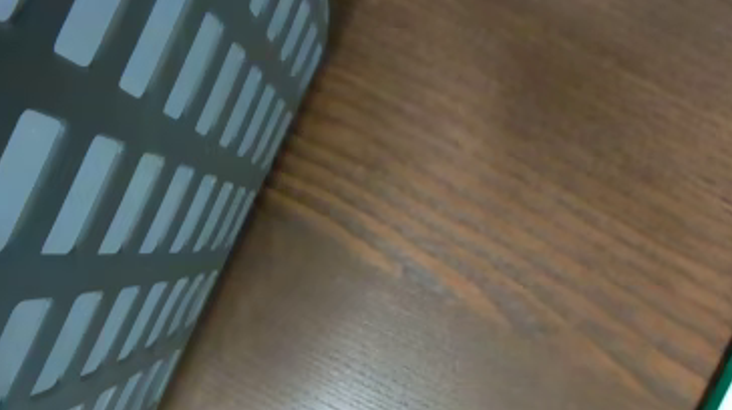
Tell me the distance from the camera to the point at (x=439, y=59). Reply in plain English.
=> The distance between the lens and the point at (x=439, y=59) is 32.9 centimetres.
Depth to the point at (x=69, y=191), please. Reply in plain English.
=> Relative to the camera, the point at (x=69, y=191) sits at a depth of 13.7 centimetres.
Need the closer of the point at (x=318, y=304) and the point at (x=186, y=222) to the camera. Reply in plain English.
=> Of the point at (x=318, y=304) and the point at (x=186, y=222), nearest the camera position is the point at (x=186, y=222).
Give the depth of the point at (x=23, y=157) relative to the camera. Reply in plain English.
=> The camera sees the point at (x=23, y=157) at a depth of 12.0 centimetres.
I'd like the distance from the camera to the point at (x=722, y=284). Reply in plain English.
=> The camera sees the point at (x=722, y=284) at a depth of 29.9 centimetres.
please estimate depth for the point at (x=238, y=147)
Reply in plain English.
=> The point at (x=238, y=147) is at a depth of 23.0 centimetres.
